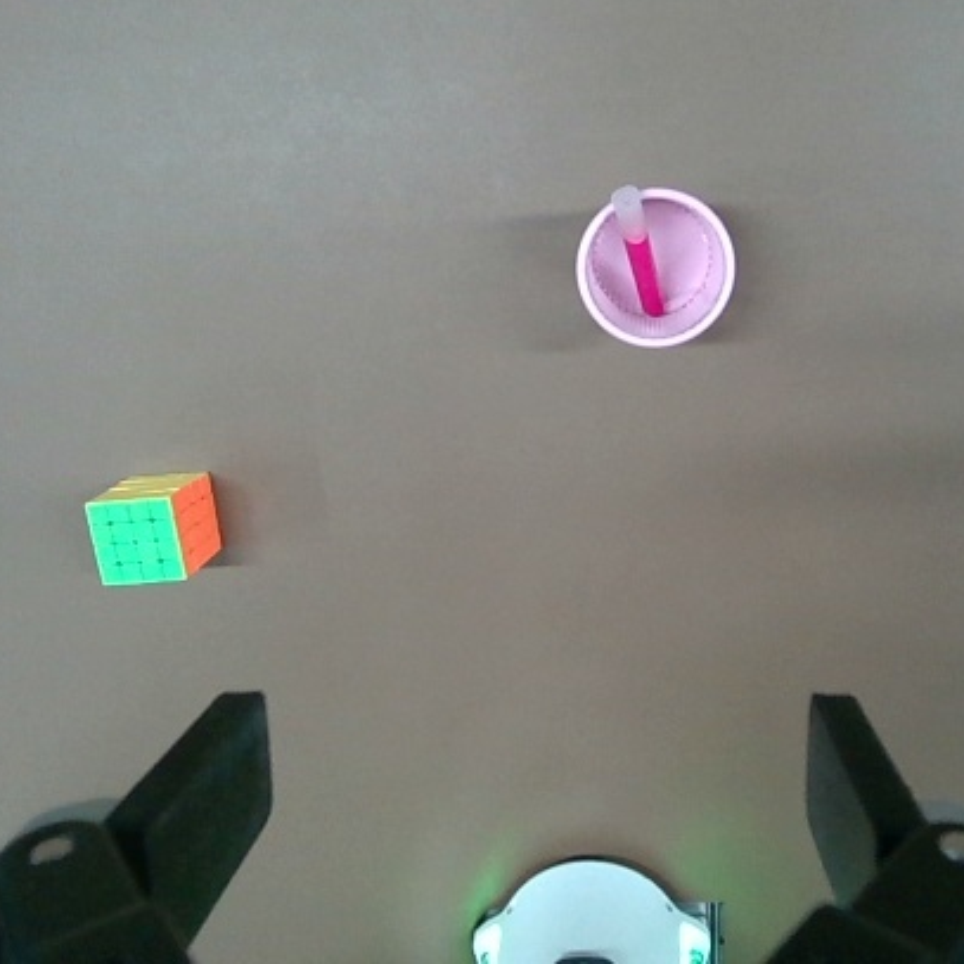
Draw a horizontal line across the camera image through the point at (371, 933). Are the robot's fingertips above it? Yes.
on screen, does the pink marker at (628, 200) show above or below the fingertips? Above.
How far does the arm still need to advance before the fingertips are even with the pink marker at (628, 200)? Roughly 353 mm.
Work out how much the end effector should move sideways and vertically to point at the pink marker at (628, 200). Right: 27 mm, then up: 145 mm.
